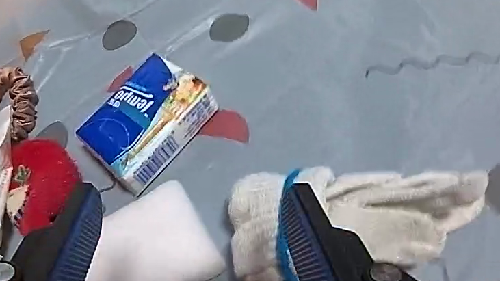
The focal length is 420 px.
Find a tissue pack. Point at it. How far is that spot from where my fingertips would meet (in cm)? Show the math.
Where the fingertips would meet: at (193, 196), depth ≈ 12.9 cm
Tissue pack: at (150, 122), depth ≈ 23.6 cm
Ahead = object depth − fingertip depth = 23.6 − 12.9 = 10.7 cm
Right of the fingertips ≈ -2.3 cm
Down from the fingertips ≈ -1.3 cm
Straight-line distance = √(ahead² + right² + down²) = √(10.7² + (-2.3)² + (-1.3)²) = 11.0 cm
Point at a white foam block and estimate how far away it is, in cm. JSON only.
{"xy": [153, 251], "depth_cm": 19.4}
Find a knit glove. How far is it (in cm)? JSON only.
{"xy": [386, 210], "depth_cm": 15.1}
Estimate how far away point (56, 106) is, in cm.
30.3
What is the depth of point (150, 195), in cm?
21.6
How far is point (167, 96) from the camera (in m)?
0.242
